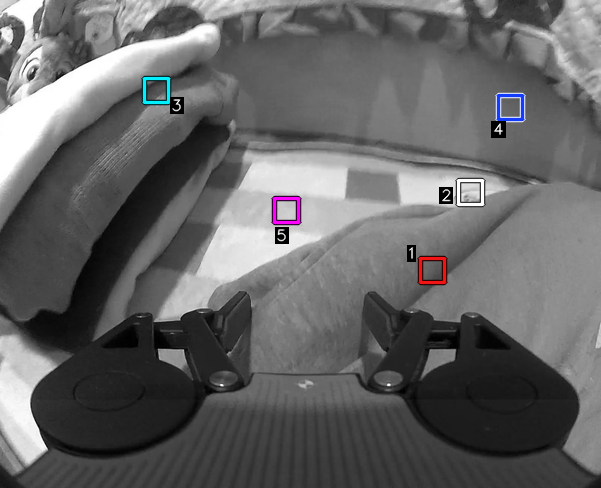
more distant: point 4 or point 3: point 4
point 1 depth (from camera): 0.173 m
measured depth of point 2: 0.365 m
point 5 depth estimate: 0.338 m
